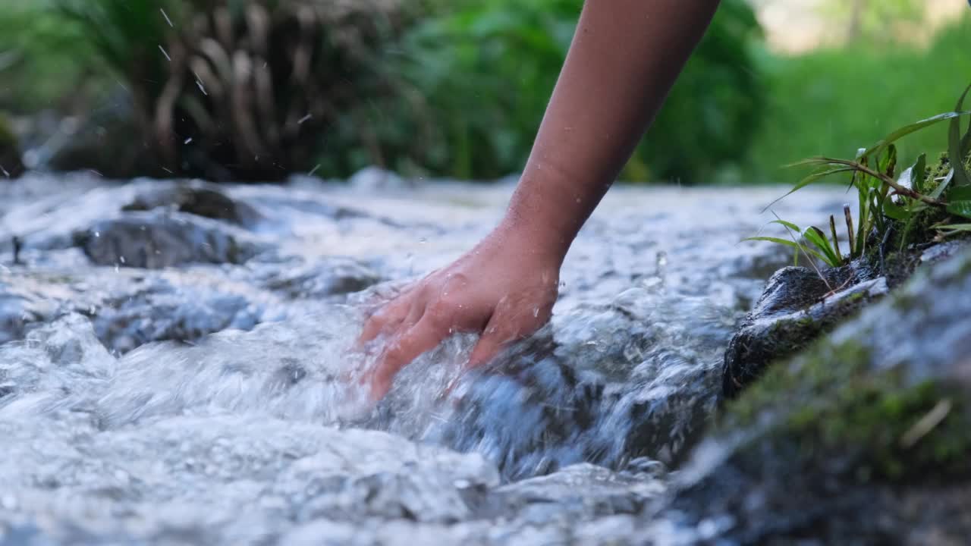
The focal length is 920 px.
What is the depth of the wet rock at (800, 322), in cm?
130.0
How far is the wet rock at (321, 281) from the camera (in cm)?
254.1
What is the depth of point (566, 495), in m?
1.126
